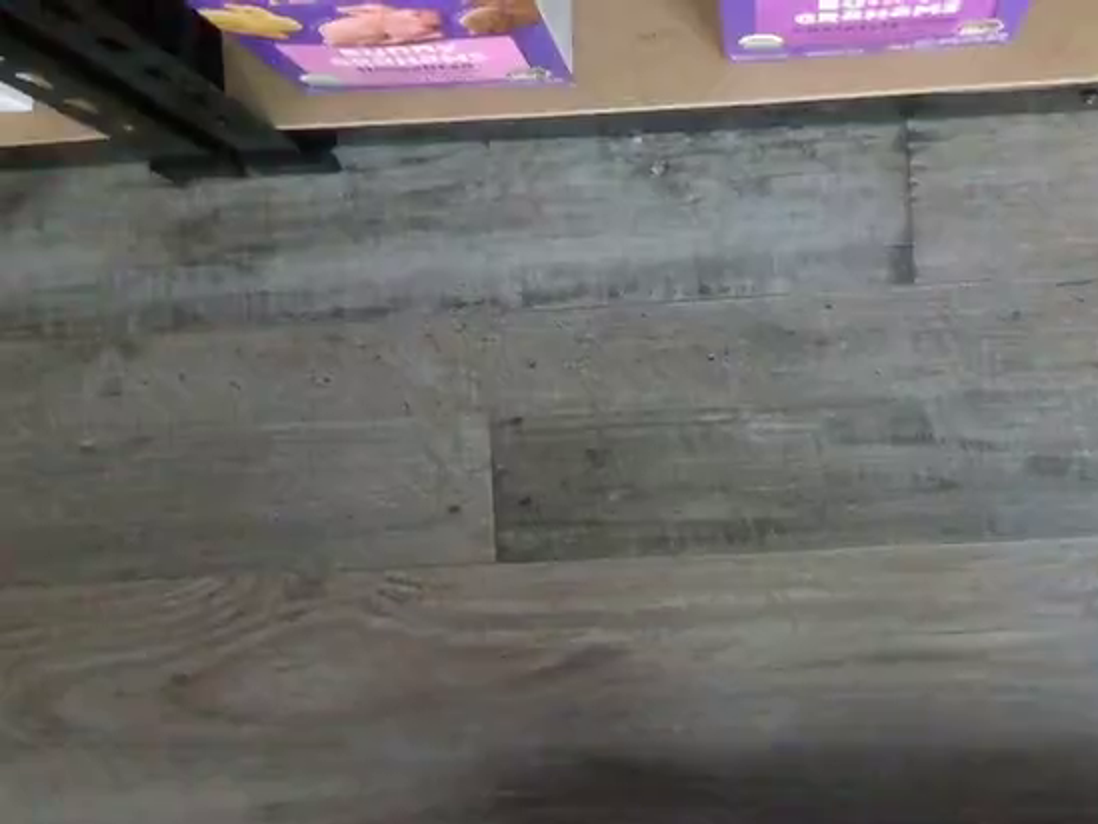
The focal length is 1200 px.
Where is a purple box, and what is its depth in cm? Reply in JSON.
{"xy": [331, 45], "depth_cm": 53.2}
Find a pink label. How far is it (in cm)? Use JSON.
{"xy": [487, 59], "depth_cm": 55.8}
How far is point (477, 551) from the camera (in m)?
0.685
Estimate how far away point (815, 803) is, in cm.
66.6
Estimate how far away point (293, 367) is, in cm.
69.6
